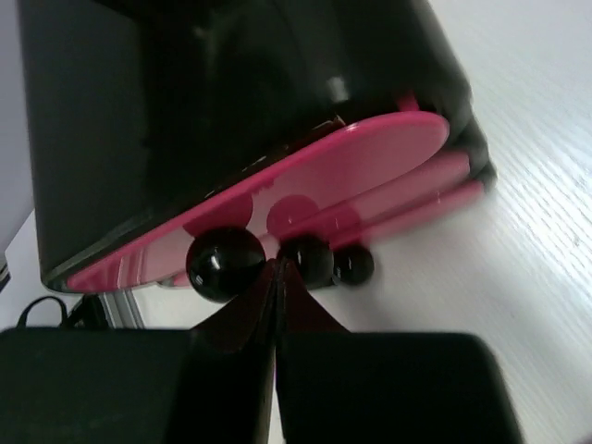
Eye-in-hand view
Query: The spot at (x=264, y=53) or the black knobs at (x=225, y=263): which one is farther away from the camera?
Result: The black knobs at (x=225, y=263).
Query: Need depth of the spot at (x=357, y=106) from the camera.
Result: 9 cm.
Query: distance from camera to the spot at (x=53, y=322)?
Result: 50 cm.
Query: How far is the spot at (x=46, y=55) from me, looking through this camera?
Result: 17 cm.
